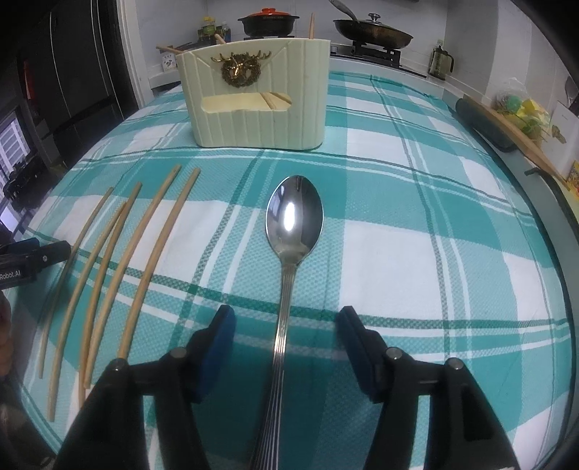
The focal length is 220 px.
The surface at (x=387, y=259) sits 0.146 m from the camera.
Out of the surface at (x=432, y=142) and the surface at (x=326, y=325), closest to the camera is the surface at (x=326, y=325).
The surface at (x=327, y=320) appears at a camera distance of 0.123 m.
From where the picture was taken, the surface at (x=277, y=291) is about 0.135 m away.
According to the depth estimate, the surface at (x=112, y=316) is 0.120 m from the camera.
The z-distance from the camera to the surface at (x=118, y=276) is 0.136 m.
